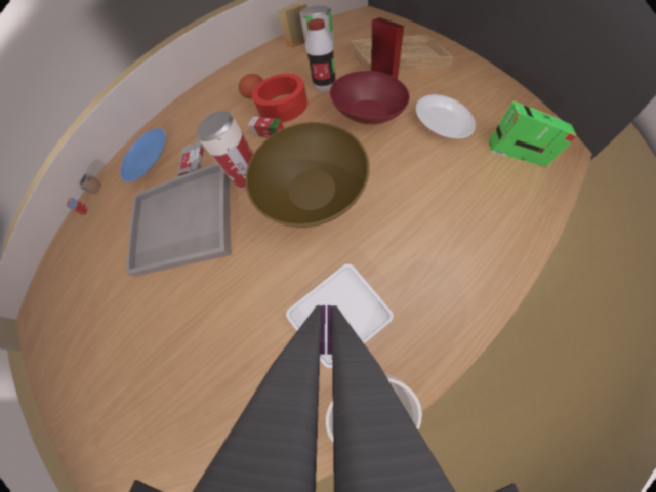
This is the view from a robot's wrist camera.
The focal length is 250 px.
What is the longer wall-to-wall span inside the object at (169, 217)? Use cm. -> About 20 cm
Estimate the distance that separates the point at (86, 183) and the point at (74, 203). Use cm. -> About 6 cm
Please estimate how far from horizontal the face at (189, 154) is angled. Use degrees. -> About 0°
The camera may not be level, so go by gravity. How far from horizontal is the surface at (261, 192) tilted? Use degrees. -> About 55°
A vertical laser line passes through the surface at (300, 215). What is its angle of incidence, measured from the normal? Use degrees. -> About 44°
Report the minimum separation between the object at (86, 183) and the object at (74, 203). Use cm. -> About 3 cm
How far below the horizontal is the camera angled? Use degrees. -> About 73°
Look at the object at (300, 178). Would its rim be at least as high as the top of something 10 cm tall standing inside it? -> No
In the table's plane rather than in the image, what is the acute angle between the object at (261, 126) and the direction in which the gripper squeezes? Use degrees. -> About 18°
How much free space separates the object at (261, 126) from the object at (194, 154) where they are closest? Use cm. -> About 11 cm
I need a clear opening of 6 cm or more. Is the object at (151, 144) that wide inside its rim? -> Yes
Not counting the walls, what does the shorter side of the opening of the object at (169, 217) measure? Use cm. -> About 15 cm
